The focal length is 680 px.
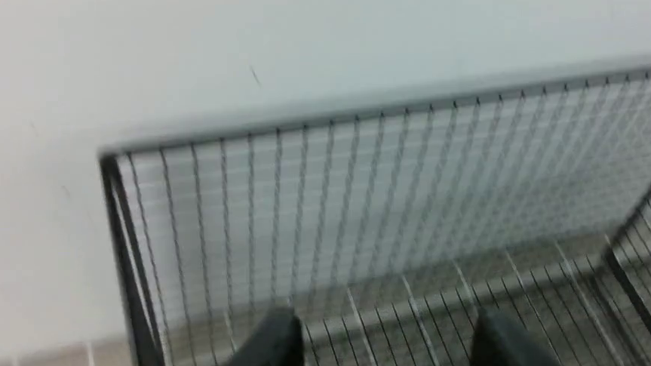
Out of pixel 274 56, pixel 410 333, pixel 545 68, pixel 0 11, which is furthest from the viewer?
pixel 410 333

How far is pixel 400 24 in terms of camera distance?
34.3 cm

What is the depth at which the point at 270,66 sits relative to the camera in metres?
0.345

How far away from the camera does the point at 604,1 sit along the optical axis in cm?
36.7

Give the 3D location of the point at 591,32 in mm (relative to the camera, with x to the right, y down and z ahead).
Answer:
(154, -87, 387)

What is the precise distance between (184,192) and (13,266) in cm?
11.6

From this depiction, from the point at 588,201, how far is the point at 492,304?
11.9 centimetres

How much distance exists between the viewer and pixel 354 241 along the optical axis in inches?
19.92

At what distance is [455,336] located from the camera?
532 millimetres

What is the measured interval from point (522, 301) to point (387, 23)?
1.023 ft

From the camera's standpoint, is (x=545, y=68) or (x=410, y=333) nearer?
(x=545, y=68)

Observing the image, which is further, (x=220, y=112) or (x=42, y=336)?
(x=42, y=336)

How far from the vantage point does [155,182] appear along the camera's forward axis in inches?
14.77

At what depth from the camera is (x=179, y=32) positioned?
315 mm

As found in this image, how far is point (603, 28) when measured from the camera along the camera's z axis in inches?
15.20

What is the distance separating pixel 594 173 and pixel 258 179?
27.7cm

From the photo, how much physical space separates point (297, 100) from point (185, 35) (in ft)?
0.250

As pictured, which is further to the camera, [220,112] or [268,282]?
[268,282]

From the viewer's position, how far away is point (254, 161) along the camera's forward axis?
15.41 inches

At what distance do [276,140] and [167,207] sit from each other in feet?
0.246

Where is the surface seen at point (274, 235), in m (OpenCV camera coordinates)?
(-0.034, 0.036, 0.462)

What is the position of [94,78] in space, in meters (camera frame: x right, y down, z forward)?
(-0.106, -0.048, 0.324)

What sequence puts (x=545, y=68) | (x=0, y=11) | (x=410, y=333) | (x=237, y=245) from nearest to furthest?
1. (x=0, y=11)
2. (x=545, y=68)
3. (x=237, y=245)
4. (x=410, y=333)
